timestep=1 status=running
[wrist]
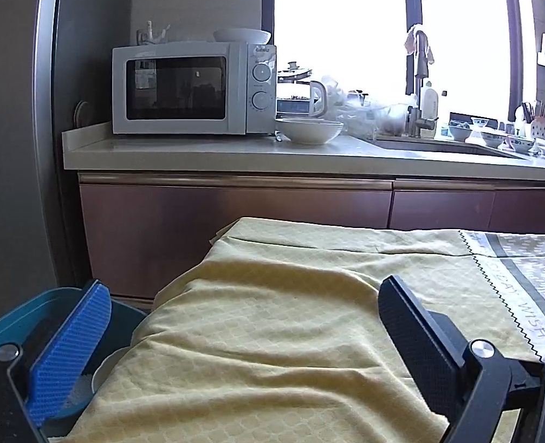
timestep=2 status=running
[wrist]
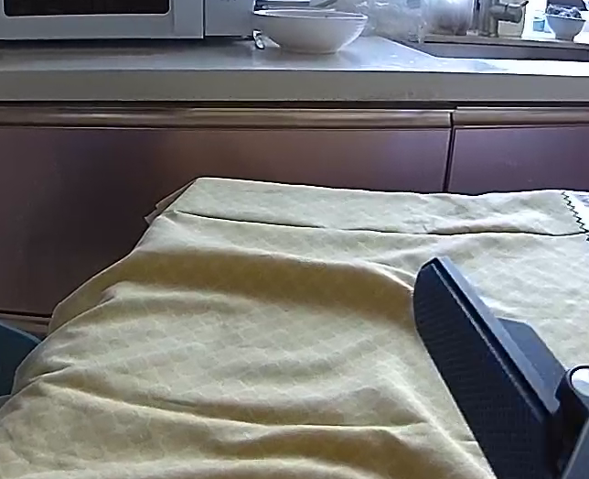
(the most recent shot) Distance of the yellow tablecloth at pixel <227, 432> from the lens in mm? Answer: 248 millimeters
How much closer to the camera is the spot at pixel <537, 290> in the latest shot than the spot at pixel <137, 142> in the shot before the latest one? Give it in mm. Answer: 373 millimeters
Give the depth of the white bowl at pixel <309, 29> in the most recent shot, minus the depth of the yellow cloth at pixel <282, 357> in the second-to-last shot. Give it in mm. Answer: 540 millimeters
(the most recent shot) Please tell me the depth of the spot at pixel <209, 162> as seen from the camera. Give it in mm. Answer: 699 millimeters
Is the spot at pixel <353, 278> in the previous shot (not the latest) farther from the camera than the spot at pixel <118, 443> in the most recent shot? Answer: Yes
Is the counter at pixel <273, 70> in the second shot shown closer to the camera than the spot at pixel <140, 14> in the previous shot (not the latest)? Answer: Yes
